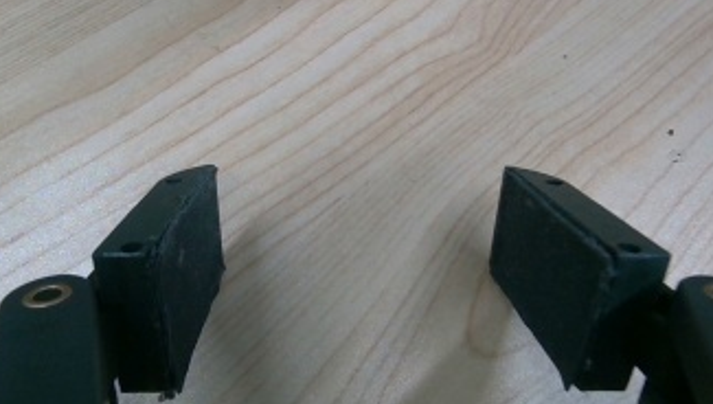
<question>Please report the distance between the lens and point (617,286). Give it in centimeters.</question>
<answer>6.8 cm</answer>
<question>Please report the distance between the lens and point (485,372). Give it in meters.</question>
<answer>0.099 m</answer>
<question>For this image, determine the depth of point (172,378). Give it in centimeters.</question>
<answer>6.8 cm</answer>
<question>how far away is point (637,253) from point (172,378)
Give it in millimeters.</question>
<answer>68 mm</answer>
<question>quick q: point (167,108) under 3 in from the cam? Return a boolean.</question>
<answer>false</answer>
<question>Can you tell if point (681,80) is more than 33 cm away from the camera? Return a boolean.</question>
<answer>false</answer>
